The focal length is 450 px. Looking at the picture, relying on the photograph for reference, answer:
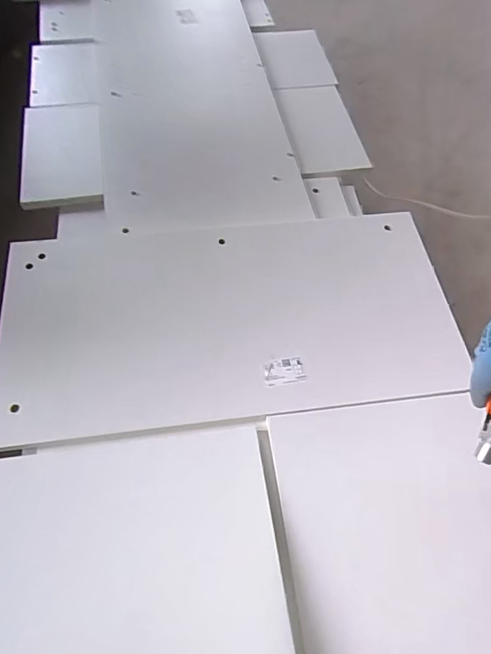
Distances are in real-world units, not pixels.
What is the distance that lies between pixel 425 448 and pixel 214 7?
1.191m

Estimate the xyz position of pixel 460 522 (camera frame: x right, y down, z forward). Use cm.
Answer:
(27.9, 25.5, 58.5)

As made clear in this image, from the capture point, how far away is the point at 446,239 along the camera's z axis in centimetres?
179.1

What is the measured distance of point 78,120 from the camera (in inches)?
37.20

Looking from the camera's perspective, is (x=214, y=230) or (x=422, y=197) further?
(x=422, y=197)

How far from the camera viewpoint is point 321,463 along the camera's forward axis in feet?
2.003

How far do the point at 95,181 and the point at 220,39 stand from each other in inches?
20.33

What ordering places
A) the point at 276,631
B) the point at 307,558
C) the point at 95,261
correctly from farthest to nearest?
the point at 95,261 > the point at 307,558 > the point at 276,631

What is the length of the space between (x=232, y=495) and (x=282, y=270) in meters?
0.376

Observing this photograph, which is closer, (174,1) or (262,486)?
(262,486)

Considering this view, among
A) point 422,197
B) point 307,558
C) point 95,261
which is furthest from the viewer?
point 422,197

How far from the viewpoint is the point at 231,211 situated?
30.58 inches

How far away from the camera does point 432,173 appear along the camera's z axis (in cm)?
174.1

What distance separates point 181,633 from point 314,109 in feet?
3.508

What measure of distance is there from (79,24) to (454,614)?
1.440m

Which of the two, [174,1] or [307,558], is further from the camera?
[174,1]

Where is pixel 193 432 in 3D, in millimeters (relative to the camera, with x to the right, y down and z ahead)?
(-69, 142, 604)

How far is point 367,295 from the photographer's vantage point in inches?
30.49

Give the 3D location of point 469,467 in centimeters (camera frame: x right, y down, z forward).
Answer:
(29.9, 18.8, 60.0)

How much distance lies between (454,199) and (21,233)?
1545mm

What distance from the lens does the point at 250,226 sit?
0.764 metres

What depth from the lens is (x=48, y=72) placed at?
3.350 ft

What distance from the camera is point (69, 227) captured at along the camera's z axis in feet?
2.586
